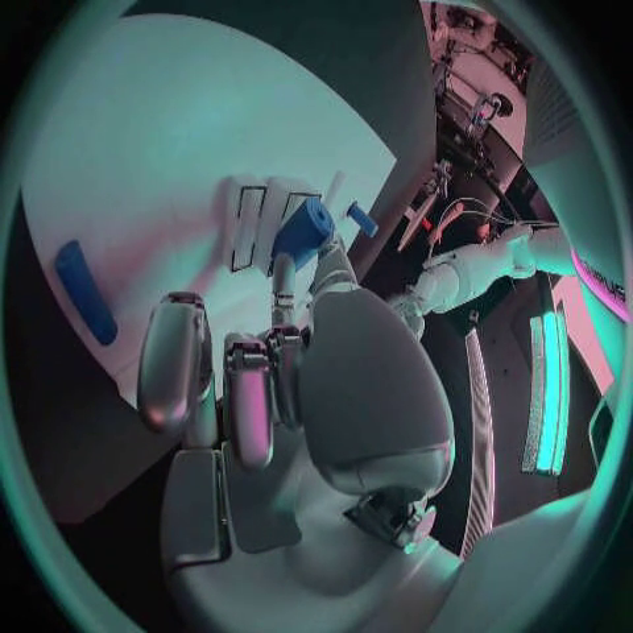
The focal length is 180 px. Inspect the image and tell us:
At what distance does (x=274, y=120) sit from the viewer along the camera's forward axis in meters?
0.084

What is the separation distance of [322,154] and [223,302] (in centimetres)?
14.1

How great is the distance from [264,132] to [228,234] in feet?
0.195

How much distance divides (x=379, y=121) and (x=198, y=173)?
19.5 centimetres

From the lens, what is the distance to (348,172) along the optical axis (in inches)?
6.92

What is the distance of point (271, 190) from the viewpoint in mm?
105

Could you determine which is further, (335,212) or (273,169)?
(335,212)

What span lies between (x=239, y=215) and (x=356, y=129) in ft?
0.446

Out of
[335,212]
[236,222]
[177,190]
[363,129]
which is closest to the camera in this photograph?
[177,190]

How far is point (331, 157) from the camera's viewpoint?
0.141m

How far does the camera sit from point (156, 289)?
0.297ft

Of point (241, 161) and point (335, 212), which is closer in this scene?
point (241, 161)

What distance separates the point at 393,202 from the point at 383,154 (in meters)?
0.222

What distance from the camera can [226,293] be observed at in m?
0.155

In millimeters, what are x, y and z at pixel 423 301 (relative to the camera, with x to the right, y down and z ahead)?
(263, -26, 373)

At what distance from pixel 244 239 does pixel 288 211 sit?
0.117ft

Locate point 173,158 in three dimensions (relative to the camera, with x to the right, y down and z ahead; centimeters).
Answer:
(-6.7, -6.0, 5.8)

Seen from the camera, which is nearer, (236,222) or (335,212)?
(236,222)

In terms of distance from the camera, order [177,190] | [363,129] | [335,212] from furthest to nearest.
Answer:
[335,212]
[363,129]
[177,190]

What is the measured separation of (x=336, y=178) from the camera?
168 millimetres

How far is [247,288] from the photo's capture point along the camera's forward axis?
6.95 inches

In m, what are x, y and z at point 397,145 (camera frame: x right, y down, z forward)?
(0.135, -0.215, 0.215)

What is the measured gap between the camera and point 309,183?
143 mm
